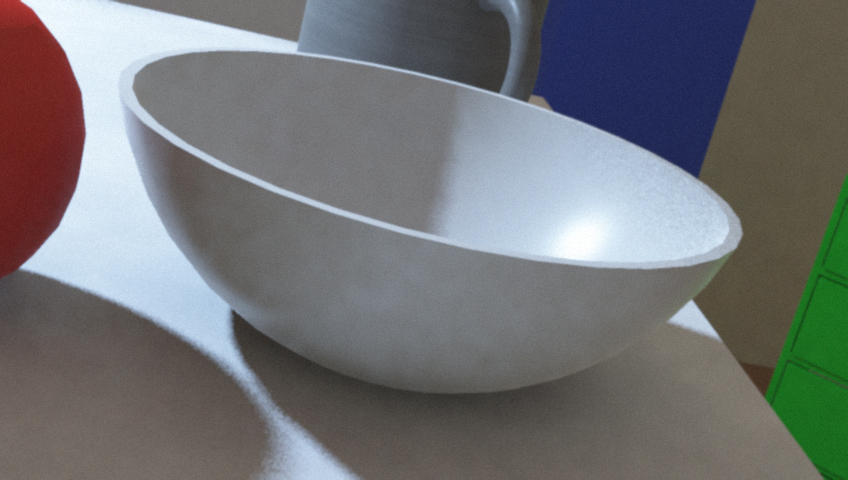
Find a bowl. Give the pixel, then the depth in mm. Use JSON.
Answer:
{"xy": [424, 182], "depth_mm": 350}

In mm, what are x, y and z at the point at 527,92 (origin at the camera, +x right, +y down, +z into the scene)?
(34, -48, 414)

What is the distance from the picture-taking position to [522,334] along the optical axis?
23.9 centimetres

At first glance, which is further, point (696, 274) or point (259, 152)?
point (259, 152)

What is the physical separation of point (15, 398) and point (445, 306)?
81mm

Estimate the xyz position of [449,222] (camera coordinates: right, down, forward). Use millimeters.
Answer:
(7, -5, 345)

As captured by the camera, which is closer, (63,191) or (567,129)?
(63,191)

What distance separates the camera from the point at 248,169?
0.327 metres

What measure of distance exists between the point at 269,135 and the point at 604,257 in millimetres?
93

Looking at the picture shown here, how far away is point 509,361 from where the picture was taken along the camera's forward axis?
0.247 metres

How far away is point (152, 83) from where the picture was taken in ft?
0.961

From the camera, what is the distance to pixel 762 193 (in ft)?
9.435

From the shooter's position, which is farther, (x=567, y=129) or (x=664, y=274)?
(x=567, y=129)

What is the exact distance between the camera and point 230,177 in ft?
0.754

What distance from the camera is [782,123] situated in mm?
2822

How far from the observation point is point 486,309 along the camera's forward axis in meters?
0.232

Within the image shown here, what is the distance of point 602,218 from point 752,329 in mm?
2771

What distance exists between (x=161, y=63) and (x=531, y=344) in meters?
0.117
